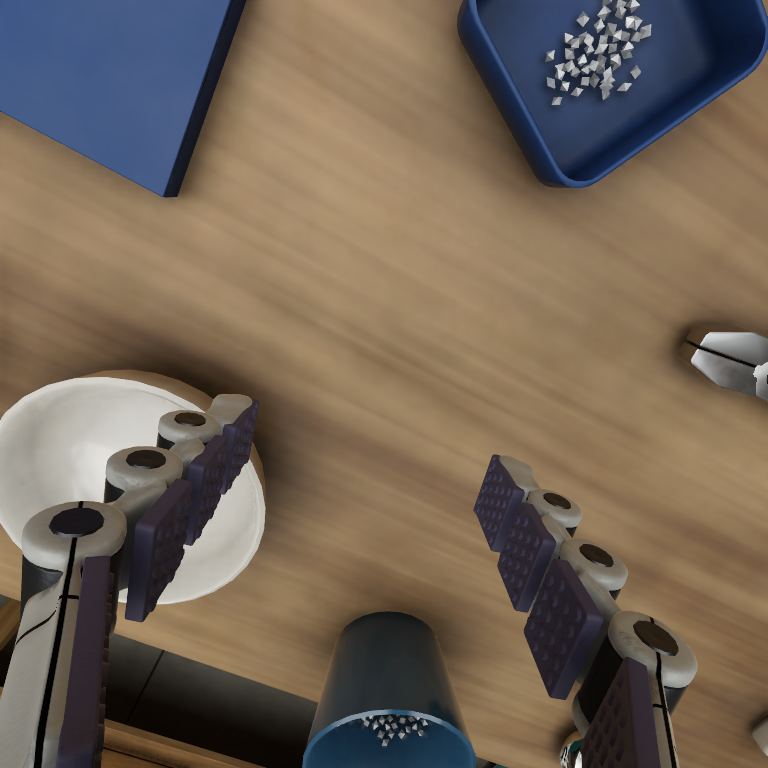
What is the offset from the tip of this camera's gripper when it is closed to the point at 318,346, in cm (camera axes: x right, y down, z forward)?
(-2.4, -4.5, 5.8)

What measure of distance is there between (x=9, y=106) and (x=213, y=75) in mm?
67

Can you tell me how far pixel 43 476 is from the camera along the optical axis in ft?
0.686

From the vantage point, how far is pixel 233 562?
0.210 metres

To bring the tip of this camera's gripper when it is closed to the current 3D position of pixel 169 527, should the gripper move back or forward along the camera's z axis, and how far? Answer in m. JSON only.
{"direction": "back", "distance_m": 0.054}

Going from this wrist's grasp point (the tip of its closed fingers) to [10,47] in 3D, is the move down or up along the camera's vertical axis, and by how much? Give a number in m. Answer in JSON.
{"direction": "up", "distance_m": 0.135}

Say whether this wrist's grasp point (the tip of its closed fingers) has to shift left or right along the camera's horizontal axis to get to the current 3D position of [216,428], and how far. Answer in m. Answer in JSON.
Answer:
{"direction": "left", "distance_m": 0.040}

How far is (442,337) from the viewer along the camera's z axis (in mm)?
204

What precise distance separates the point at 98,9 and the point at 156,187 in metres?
0.052

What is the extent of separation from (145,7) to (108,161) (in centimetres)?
4.8

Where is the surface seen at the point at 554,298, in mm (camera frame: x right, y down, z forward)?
(71, -35, 198)

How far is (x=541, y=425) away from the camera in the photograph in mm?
221

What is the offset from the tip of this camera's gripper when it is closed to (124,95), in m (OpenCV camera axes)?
(-0.081, -0.123, 0.010)

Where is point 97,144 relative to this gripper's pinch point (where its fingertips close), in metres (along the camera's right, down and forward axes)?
(-0.093, -0.110, 0.016)

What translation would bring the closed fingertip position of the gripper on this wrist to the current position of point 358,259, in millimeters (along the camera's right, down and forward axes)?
(-6, -78, 44)

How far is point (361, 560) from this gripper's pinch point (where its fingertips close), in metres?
0.122

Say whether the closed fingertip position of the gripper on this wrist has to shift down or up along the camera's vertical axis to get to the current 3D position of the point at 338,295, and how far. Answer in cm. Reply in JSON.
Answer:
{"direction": "up", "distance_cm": 6.5}

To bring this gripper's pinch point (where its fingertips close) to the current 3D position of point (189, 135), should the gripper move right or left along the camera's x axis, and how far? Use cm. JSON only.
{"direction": "left", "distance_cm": 6.3}

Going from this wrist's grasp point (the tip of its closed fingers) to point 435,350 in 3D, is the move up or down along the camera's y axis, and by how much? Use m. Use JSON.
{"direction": "up", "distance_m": 0.043}

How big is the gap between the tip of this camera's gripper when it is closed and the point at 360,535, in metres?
0.109
